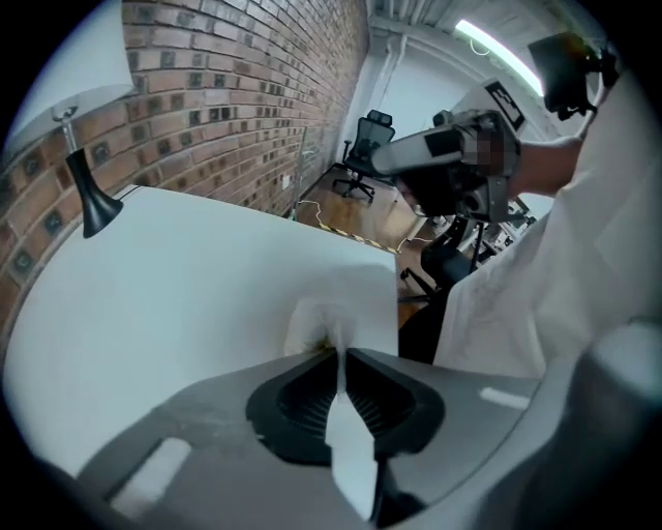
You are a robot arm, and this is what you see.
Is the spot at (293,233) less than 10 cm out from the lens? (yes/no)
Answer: No
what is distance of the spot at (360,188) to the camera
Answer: Approx. 201.7 cm
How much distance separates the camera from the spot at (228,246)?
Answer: Approx. 14.8 cm
